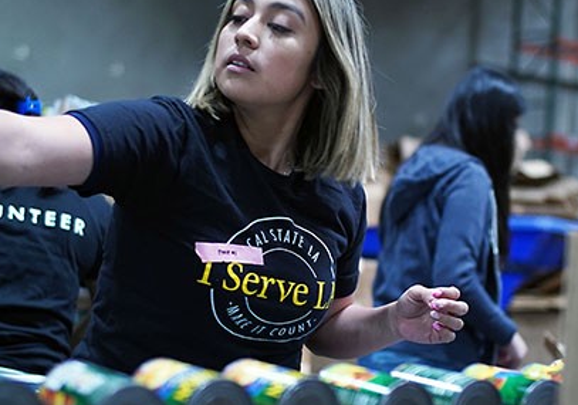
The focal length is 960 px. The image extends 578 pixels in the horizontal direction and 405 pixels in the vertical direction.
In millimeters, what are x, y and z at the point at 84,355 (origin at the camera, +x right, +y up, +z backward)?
(-342, -256, -1598)

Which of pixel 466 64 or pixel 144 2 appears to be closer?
pixel 144 2

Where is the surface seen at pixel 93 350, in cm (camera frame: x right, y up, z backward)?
(-32, -24, -158)

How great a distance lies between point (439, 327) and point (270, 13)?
2.00 ft

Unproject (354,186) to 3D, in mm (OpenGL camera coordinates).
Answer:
(122, 29, -1811)

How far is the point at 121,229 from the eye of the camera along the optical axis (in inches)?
61.5

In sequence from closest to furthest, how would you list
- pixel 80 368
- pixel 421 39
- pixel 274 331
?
pixel 80 368 < pixel 274 331 < pixel 421 39

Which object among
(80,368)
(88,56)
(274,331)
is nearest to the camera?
(80,368)

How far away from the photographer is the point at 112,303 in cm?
156

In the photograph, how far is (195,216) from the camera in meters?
1.52

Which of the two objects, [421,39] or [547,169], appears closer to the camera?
[547,169]

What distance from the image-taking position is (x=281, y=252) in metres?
1.57

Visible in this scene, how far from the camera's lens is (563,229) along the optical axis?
14.8 feet

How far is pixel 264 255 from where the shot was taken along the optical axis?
1.54 m

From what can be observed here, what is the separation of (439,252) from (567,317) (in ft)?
4.96

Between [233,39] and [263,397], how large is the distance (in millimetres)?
697

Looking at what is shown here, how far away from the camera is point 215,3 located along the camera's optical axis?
6.87 m

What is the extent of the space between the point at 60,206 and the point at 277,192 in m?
0.96

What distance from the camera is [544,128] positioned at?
29.7 feet

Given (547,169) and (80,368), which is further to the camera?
(547,169)

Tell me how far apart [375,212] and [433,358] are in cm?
280

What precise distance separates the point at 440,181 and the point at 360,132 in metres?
0.99

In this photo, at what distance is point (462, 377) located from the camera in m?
1.35
